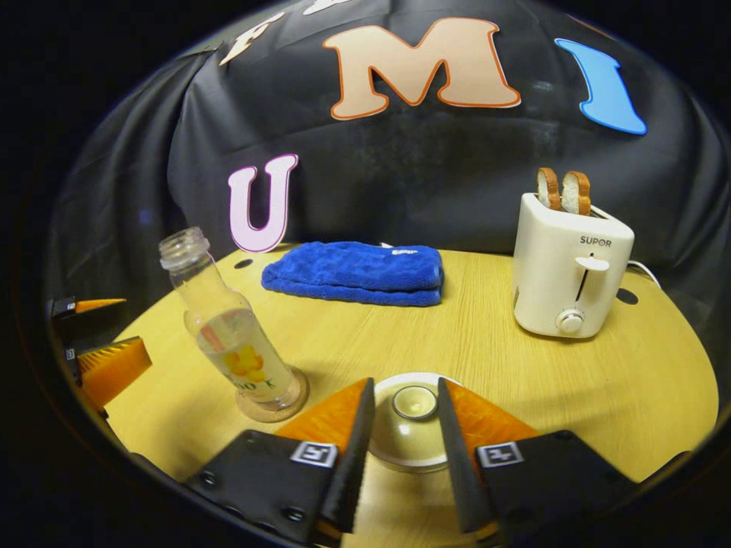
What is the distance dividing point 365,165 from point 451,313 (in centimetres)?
42.1

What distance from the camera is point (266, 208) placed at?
2.326ft

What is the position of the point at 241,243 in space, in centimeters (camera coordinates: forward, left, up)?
(71.8, 40.6, 11.3)

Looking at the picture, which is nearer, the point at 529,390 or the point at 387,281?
the point at 529,390

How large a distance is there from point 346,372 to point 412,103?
540 mm

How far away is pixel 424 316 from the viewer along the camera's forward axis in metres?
0.333

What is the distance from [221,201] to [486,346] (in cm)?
94.4

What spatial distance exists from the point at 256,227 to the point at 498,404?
812mm

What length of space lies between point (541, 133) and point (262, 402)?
63.2 centimetres

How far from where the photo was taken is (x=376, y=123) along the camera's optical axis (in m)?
0.439

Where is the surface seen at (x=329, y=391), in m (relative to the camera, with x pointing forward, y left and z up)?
(0.233, 0.044, -0.141)

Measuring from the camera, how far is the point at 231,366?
0.166 metres

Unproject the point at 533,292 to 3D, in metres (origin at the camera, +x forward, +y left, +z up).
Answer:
(0.231, -0.190, -0.024)

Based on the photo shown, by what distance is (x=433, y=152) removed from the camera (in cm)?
43.6

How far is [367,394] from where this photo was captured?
0.119 meters

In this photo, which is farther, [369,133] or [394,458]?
[369,133]

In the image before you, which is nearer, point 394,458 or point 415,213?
point 394,458

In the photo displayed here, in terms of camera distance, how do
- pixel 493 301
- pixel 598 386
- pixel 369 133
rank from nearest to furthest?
pixel 598 386, pixel 493 301, pixel 369 133

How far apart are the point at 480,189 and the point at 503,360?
0.384 m

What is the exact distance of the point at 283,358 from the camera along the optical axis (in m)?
0.290

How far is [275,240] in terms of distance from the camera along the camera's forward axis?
669 millimetres

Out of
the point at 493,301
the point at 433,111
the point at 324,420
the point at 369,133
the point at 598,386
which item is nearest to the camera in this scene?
the point at 324,420

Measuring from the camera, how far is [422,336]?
29.5 cm
